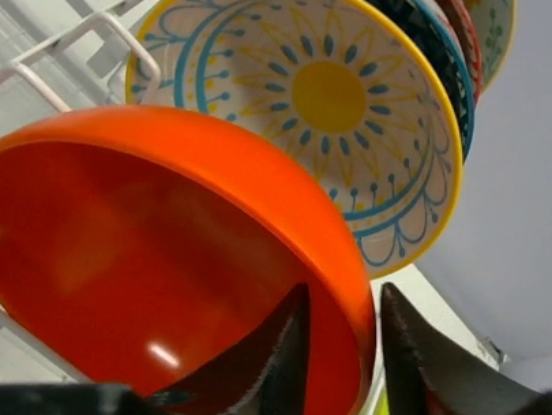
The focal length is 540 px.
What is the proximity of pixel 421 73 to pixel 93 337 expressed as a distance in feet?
0.445

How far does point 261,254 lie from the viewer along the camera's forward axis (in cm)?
18.9

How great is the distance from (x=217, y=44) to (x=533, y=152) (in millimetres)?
470

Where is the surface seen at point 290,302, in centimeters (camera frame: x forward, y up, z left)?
(12.8, -2.2, -0.4)

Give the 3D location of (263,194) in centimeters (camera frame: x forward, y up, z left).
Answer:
(11.7, 0.3, 0.2)

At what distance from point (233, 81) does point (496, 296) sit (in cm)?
62.7

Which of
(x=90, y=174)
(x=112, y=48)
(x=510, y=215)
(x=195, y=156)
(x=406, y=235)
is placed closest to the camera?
(x=195, y=156)

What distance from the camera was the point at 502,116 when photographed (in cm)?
54.9

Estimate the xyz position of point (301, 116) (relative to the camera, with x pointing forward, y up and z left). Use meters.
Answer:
(0.226, 0.038, -0.011)

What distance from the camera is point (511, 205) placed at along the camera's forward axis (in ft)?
2.019

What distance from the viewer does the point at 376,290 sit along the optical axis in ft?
2.040

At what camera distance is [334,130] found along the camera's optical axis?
223mm

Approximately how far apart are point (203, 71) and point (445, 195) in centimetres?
10.3

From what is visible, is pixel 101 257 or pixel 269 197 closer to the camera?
pixel 269 197

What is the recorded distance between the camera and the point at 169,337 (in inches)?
7.75

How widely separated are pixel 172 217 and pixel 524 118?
1.537ft

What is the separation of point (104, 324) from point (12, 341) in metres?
0.222

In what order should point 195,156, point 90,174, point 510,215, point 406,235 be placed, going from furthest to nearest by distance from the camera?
1. point 510,215
2. point 406,235
3. point 90,174
4. point 195,156

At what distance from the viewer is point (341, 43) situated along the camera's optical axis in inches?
7.68

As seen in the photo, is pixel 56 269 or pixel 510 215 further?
pixel 510 215

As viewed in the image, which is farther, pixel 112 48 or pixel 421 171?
pixel 112 48

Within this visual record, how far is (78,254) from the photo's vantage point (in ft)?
0.604

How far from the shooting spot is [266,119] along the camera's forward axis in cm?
23.1
